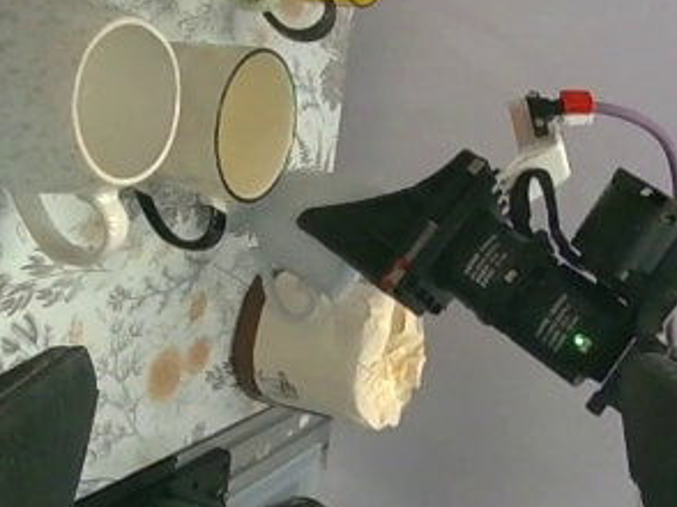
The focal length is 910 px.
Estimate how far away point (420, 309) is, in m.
0.569
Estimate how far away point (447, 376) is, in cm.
85.3
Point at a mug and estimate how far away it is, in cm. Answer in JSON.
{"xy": [63, 84], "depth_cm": 38.1}
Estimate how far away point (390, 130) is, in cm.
83.9
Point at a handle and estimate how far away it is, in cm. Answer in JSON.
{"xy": [51, 240], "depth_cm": 45.3}
